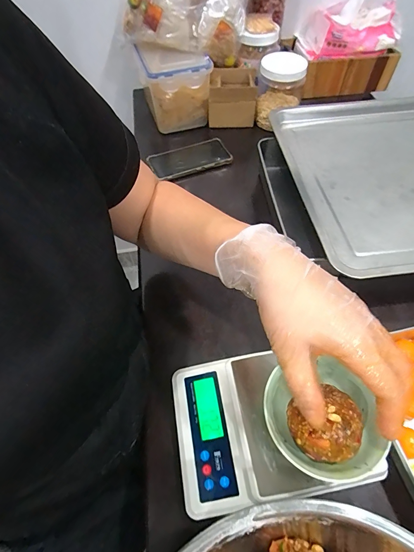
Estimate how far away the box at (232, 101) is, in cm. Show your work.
Edge pixels: (232, 67), (232, 128)
Actual span ~ 13.3 cm
Span in the image = 128 - 67 = 61 px
Focal length ~ 310 px
Distance from the camera = focal length * actual span / span in the image = 310 * 13.3 / 61 = 67.6 cm
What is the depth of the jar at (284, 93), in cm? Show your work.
Edge pixels: (284, 51), (271, 130)
Actual span ~ 17.4 cm
Span in the image = sqrt((284 - 271)**2 + (130 - 51)**2) = 80 px
Distance from the camera = focal length * actual span / span in the image = 310 * 17.4 / 80 = 67.4 cm
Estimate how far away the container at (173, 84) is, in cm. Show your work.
Edge pixels: (167, 49), (167, 134)
Actual span ~ 18.4 cm
Span in the image = 134 - 49 = 85 px
Distance from the camera = focal length * actual span / span in the image = 310 * 18.4 / 85 = 67.1 cm
